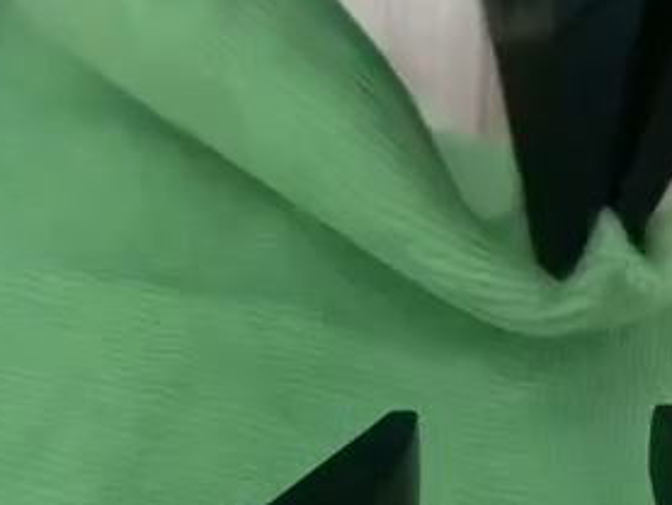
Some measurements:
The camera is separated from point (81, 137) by 8.1 inches.
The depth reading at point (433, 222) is 5.1 inches.
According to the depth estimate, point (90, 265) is 7.3 inches from the camera.
